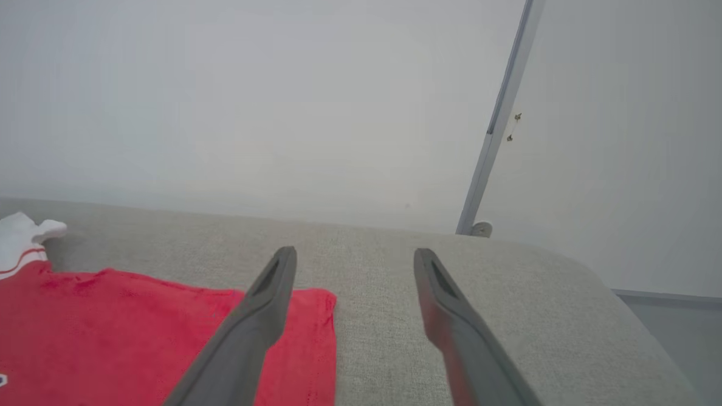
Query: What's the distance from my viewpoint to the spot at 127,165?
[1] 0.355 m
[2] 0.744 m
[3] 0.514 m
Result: 3
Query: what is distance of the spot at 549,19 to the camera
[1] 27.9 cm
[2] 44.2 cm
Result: 2
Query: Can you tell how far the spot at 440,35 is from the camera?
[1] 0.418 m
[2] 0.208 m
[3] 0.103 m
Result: 1
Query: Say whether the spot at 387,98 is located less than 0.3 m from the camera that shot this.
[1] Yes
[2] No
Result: 2
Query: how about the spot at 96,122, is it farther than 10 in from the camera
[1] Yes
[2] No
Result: 1
